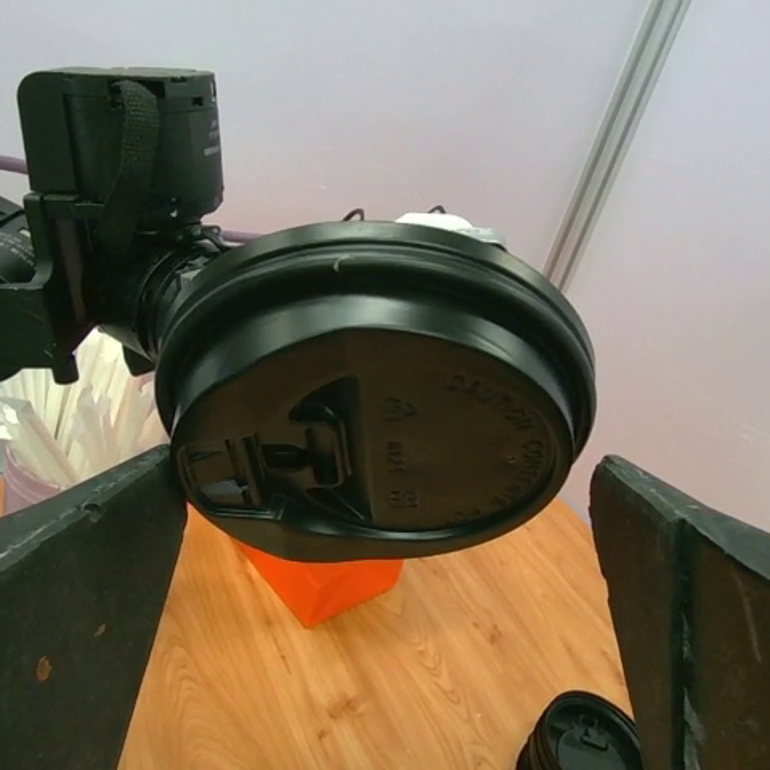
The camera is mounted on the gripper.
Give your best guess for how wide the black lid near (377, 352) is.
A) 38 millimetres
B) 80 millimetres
B) 80 millimetres

